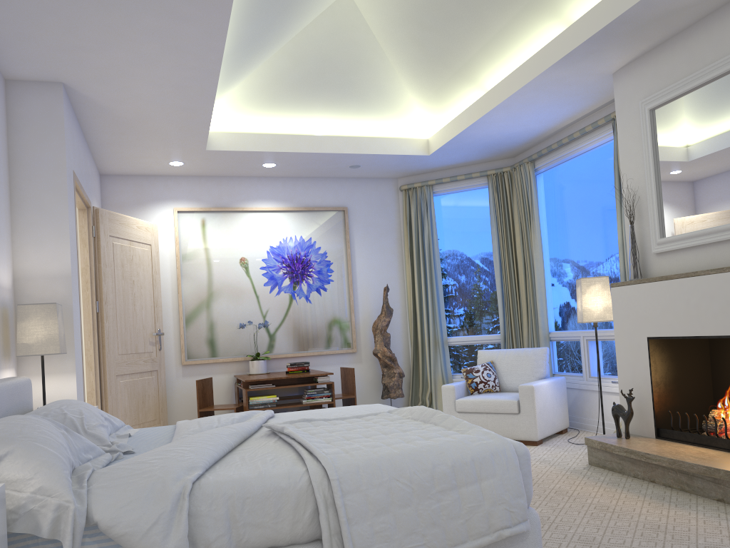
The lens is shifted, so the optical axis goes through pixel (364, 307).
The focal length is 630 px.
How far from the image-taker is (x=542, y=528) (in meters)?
2.80

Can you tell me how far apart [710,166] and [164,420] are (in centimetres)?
458

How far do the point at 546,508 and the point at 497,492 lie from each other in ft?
3.98

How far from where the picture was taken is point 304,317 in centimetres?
619

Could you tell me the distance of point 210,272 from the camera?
5.95 meters

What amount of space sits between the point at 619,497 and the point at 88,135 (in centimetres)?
426

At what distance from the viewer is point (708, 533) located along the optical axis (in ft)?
8.54

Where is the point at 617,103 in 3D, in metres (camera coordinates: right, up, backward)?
(1.64, 1.33, -4.11)

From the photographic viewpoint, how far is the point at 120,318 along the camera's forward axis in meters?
5.06

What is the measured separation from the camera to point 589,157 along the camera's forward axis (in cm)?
511

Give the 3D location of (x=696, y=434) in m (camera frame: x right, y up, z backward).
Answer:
(1.84, -0.70, -3.51)

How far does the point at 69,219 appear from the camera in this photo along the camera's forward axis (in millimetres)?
3706

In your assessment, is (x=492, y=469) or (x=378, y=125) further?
(x=378, y=125)

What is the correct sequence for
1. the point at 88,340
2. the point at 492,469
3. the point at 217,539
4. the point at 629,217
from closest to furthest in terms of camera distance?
the point at 217,539, the point at 492,469, the point at 629,217, the point at 88,340

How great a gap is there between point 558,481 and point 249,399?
101 inches

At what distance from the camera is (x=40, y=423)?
1.93 m

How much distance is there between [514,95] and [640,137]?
36.7 inches

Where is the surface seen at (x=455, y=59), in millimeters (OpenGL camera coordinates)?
(681, 1860, -4731)

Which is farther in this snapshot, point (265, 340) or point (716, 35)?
point (265, 340)

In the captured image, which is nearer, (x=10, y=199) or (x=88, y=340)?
(x=10, y=199)

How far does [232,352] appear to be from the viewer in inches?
235

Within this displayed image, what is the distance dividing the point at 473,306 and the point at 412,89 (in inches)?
85.2

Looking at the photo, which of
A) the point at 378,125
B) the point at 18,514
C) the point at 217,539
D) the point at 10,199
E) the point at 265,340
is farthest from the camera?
the point at 265,340
